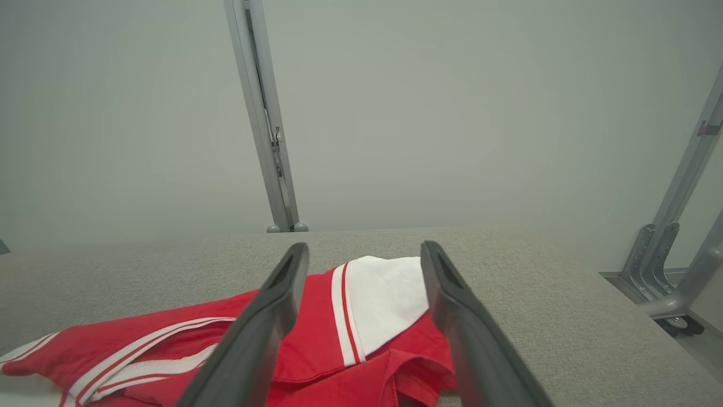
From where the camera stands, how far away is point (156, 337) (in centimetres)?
23.7

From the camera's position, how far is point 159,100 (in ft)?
2.077

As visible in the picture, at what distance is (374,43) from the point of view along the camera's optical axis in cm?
57.3

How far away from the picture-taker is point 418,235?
461mm

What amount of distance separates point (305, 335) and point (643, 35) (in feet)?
2.728

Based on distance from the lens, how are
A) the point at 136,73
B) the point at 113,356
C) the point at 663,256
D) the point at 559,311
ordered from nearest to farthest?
the point at 113,356, the point at 559,311, the point at 136,73, the point at 663,256

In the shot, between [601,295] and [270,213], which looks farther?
[270,213]

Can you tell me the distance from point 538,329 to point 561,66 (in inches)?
22.94

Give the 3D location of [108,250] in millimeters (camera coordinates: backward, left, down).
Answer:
(-464, 430, 40)

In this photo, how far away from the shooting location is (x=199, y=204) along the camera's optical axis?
0.761m

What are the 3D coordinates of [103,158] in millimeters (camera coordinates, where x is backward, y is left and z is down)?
(-703, 667, -178)

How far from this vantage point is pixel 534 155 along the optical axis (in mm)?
658

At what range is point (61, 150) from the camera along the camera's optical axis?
0.695 meters

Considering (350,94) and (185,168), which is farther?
(185,168)

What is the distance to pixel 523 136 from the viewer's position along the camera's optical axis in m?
0.640

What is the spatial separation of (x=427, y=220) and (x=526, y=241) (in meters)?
0.335

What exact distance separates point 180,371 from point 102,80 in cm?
74.5

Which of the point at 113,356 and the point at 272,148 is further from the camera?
the point at 272,148

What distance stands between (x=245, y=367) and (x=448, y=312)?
0.053 meters

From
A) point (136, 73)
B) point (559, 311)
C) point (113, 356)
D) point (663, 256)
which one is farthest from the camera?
point (663, 256)

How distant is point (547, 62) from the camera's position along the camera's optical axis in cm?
56.6

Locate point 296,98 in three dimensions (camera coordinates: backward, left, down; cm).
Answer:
(-63.5, 14.6, -29.3)

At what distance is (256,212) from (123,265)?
382mm
